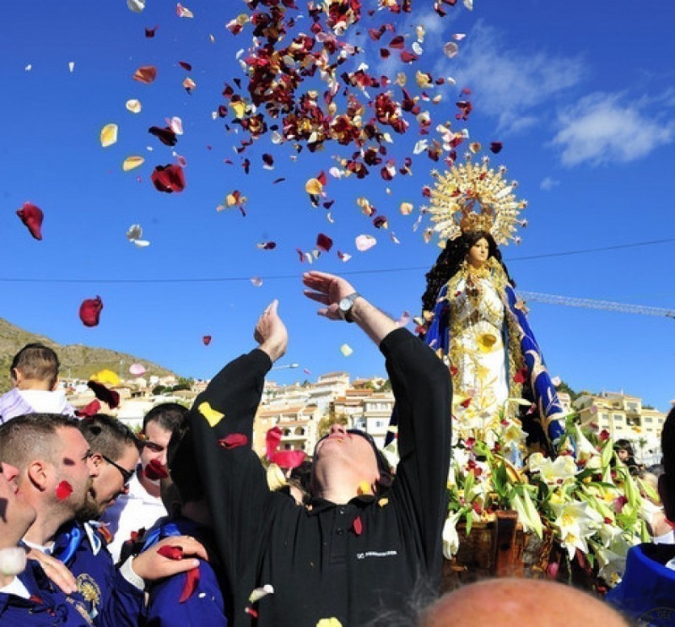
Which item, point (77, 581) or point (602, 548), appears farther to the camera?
point (602, 548)

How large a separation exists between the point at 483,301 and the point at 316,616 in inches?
259

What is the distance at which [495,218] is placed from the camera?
9094 millimetres

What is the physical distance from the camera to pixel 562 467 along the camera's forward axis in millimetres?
3148

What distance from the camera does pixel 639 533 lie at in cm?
315

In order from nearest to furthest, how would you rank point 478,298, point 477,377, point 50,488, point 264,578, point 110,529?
point 264,578, point 50,488, point 110,529, point 477,377, point 478,298

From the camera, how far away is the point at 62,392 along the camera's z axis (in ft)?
17.3

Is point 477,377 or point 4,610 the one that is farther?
point 477,377

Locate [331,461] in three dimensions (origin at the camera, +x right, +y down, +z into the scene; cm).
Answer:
(-2, 56, 260)

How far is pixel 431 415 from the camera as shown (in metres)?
2.28

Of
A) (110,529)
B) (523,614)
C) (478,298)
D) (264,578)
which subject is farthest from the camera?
(478,298)

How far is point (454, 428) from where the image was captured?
3.78 meters

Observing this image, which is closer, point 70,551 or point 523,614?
point 523,614

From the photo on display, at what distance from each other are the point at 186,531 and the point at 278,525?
379 millimetres

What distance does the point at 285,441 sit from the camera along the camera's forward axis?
57.0 metres

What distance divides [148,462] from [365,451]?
150cm

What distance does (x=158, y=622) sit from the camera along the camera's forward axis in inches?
82.4

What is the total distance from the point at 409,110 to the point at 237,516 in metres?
4.35

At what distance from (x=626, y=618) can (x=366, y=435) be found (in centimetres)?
205

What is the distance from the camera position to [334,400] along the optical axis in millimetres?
60188

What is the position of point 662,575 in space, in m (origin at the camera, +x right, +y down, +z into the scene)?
(0.86, 0.69, 1.81)

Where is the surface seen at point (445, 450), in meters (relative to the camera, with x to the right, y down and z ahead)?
(0.35, 0.45, 2.26)

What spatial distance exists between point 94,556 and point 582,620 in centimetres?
241
